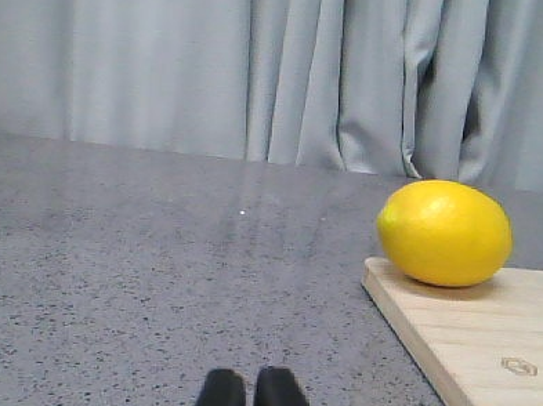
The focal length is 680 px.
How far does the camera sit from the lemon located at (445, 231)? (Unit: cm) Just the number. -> 38.8
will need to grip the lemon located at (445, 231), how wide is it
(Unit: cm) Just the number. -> 7.9
